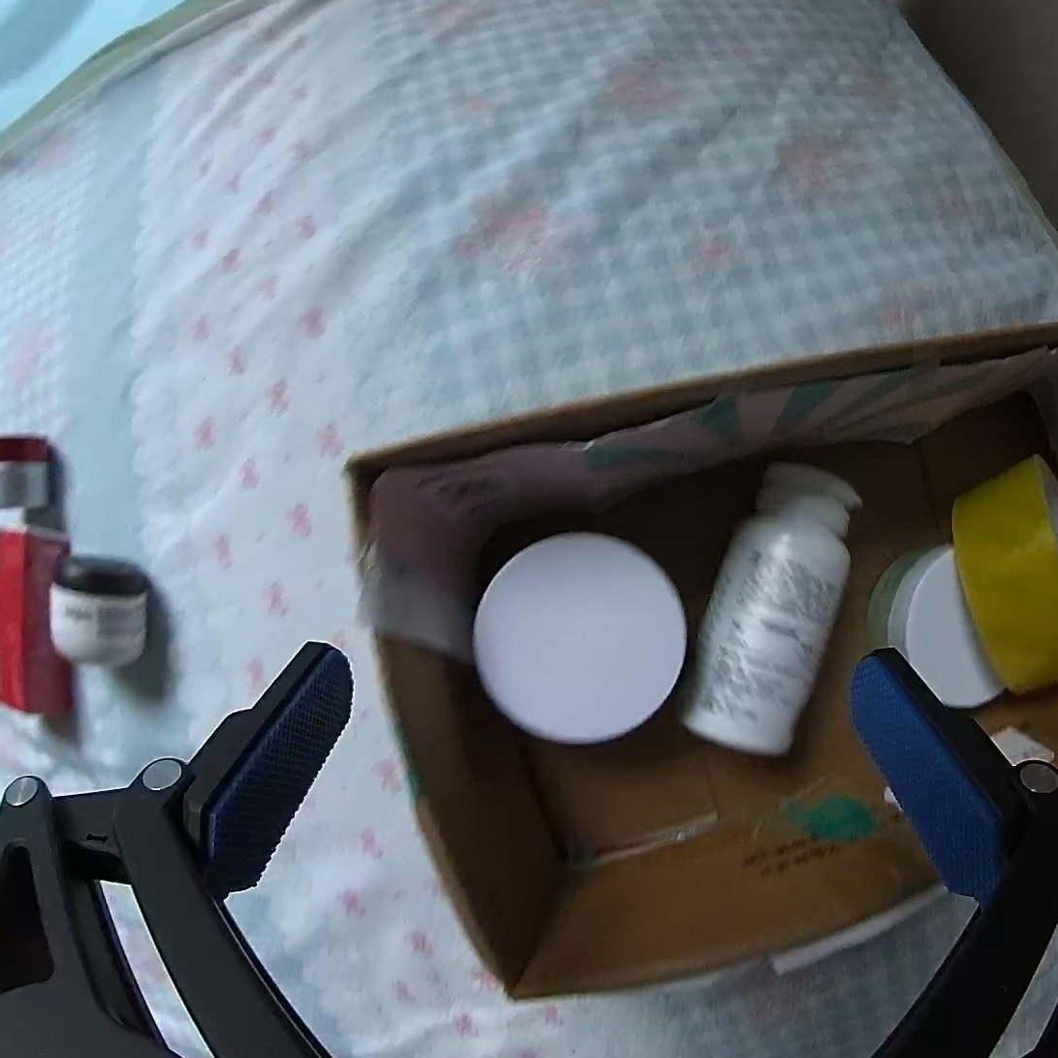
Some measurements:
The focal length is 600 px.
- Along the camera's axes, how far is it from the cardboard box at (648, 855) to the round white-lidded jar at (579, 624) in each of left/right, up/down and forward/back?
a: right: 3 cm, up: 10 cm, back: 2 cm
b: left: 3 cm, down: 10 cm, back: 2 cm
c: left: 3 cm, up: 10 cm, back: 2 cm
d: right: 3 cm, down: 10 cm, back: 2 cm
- c
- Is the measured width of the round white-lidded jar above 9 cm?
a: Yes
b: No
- b
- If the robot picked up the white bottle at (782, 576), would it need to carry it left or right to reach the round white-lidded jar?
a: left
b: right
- a
